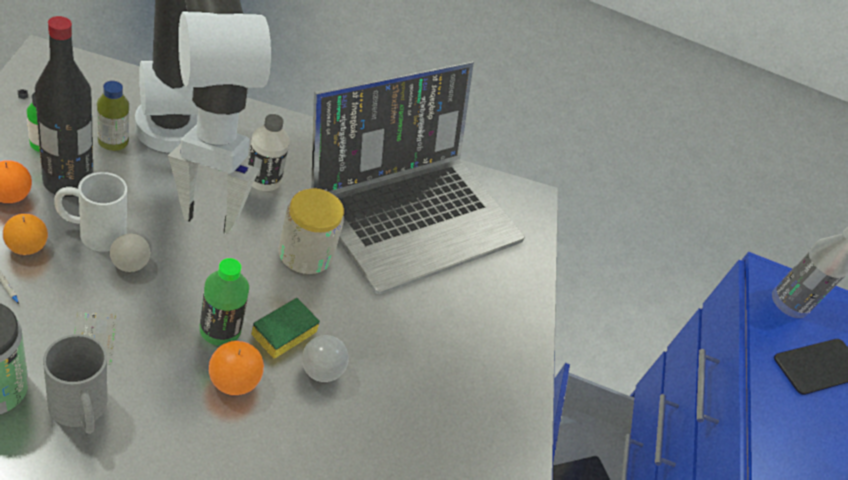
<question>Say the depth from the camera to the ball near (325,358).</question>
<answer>3.9 feet</answer>
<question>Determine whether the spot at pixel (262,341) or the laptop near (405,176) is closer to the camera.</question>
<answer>The spot at pixel (262,341)</answer>
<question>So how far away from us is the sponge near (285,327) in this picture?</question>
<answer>4.1 feet</answer>
